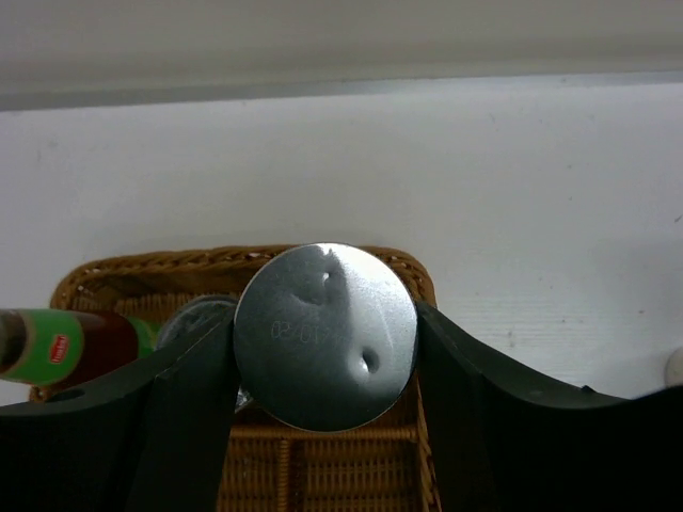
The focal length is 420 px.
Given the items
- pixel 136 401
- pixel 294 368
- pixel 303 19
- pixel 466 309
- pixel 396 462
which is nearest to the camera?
pixel 136 401

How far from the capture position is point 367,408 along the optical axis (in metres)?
0.119

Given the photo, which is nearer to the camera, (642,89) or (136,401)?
(136,401)

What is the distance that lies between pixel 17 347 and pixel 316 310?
0.538 ft

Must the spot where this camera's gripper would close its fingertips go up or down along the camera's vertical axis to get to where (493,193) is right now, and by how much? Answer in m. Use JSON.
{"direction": "up", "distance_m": 0.079}

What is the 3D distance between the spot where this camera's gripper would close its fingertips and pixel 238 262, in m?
0.184

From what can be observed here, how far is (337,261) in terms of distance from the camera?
0.128 meters

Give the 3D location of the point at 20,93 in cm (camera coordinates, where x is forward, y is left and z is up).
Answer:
(48.3, 37.6, 19.4)

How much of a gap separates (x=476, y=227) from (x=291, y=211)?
167 millimetres

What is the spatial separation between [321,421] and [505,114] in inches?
14.76

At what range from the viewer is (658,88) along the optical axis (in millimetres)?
396

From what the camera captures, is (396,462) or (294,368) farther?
(396,462)

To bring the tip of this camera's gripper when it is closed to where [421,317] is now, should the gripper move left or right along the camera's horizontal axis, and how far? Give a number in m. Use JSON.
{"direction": "right", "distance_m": 0.028}

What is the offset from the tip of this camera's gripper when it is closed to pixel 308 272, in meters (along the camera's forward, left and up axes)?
(-0.023, 0.005, 0.015)

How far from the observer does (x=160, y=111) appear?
44.6 cm

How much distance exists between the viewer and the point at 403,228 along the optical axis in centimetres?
37.5

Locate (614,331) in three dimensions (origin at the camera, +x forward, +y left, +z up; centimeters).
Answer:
(33.0, -21.6, -5.7)

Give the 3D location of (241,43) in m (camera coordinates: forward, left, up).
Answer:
(0.412, 0.100, 0.214)

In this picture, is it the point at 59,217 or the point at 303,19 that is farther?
the point at 59,217

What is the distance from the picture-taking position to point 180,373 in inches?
3.50

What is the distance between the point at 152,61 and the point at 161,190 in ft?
0.485

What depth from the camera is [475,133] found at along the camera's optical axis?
0.398 m

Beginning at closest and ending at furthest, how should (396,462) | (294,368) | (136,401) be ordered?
(136,401)
(294,368)
(396,462)

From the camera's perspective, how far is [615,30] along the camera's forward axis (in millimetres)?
376

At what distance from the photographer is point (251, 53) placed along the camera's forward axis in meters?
0.426

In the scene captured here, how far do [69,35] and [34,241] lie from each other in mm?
208

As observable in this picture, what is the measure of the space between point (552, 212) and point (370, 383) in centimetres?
31.2
